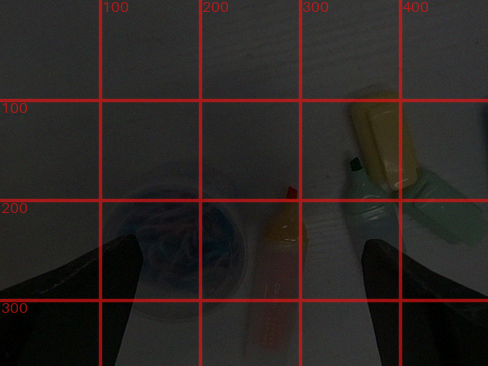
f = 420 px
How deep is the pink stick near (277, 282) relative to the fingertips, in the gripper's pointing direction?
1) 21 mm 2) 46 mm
1)
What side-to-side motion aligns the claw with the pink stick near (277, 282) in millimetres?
12 mm to the right
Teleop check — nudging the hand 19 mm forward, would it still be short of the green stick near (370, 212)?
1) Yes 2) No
1)
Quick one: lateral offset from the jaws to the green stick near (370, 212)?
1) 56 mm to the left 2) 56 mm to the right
2)
